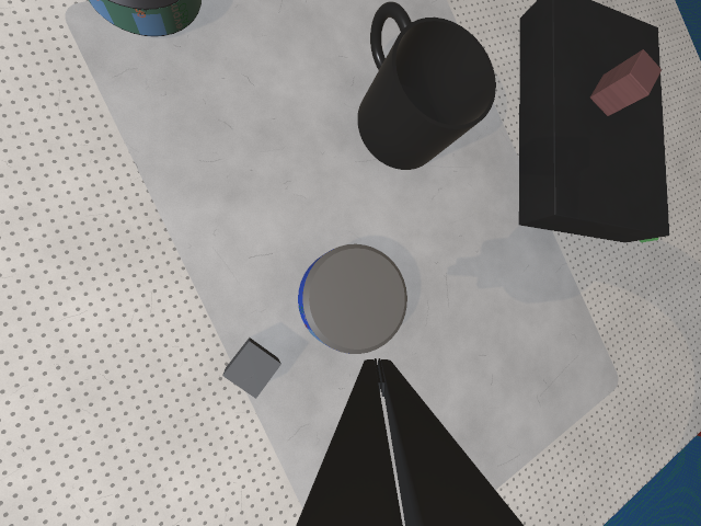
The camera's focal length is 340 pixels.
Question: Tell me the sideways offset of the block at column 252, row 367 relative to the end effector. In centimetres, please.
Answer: It's 8.1 centimetres to the left.

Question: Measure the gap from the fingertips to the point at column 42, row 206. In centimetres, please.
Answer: Approximately 26.0 centimetres.

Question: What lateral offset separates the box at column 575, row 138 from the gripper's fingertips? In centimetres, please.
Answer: Should be 20.7 centimetres to the right.

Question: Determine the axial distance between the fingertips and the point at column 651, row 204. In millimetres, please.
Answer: Roughly 208 millimetres.

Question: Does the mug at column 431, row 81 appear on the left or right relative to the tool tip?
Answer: Easy: right.

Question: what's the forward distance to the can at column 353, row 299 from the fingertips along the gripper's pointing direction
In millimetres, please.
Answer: It's 104 millimetres.

